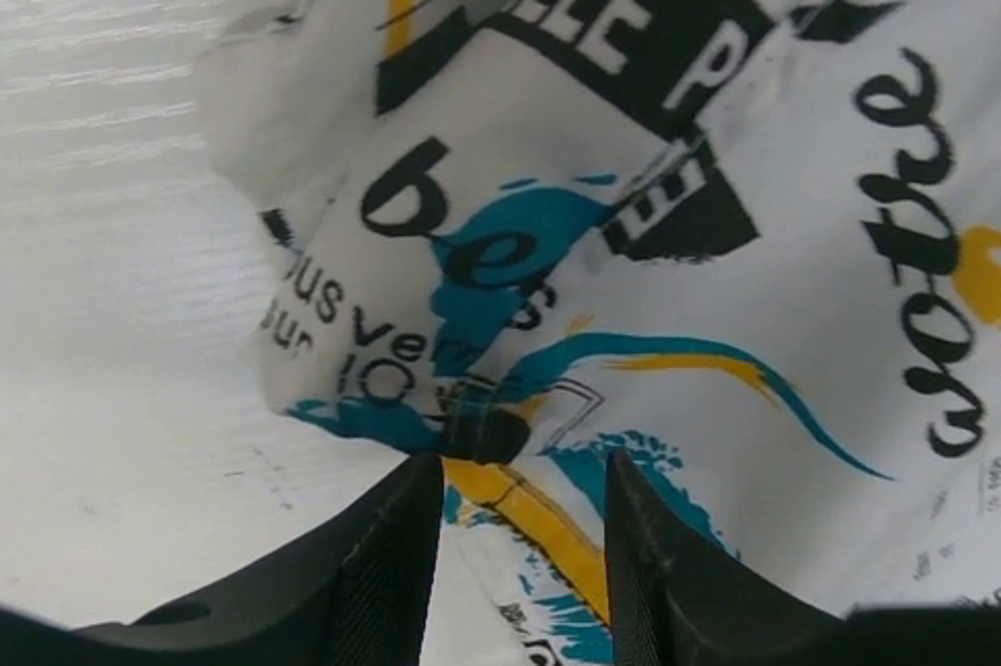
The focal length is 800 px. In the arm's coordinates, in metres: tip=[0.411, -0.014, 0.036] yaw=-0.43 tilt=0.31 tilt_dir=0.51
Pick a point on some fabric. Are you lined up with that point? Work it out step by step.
Fabric: pixel (786, 188)
Where the gripper would land: (514, 451)
Error right in the picture ≈ 0.044 m
Error up in the picture ≈ 0.050 m
Picture right, in the arm's axes = (cos(yaw), sin(yaw)) = (cos(-0.43), sin(-0.43)) = (0.909, -0.417)
Picture up, in the arm's axes = (-sin(yaw), cos(yaw)) = (0.417, 0.909)
Move = error right × picture right + error up × picture up = 0.044 × (0.909, -0.417) + 0.050 × (0.417, 0.909) = (0.061, 0.027) m
New position = tip + move = (0.411, -0.014) + (0.061, 0.027) = (0.472, 0.013) m
Length of the move = √(0.061² + 0.027²) = 0.067 m
Lined up (within 0.02 m)? 0.067 ≥ 0.02, so no
